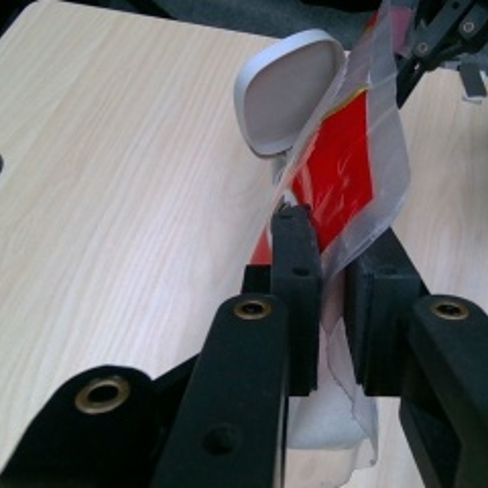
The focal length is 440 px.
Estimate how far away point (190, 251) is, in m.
0.390
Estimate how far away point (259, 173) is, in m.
0.423
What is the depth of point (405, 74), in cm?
27.1
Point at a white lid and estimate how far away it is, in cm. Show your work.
Position in the image: (285, 76)
Endpoints: (246, 140), (314, 29)
Size in the image = sqrt((314 - 246)^2 + (140 - 29)^2) = 130 px
True size: about 7.6 cm
Depth = focal length * true size / size in the image = 440 * 7.6 / 130 = 25.7 cm
